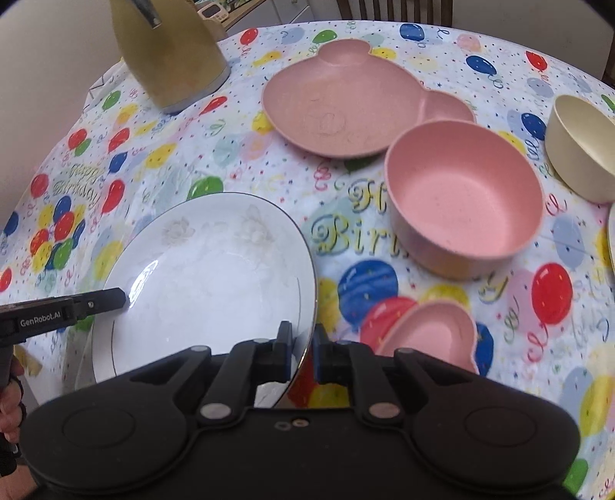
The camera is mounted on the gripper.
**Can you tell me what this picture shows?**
A black gripper is at a white plate on a table with a colorful balloon-print cloth, with pink dishes, a cream bowl and a gold-toned jug or kettle nearby.

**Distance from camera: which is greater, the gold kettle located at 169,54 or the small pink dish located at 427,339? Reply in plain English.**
The gold kettle is farther.

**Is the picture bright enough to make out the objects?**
Yes, it's evenly lit

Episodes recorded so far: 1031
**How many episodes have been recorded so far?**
1031 episodes have been recorded so far.

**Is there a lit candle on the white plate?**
No, there is no candle on the white plate.

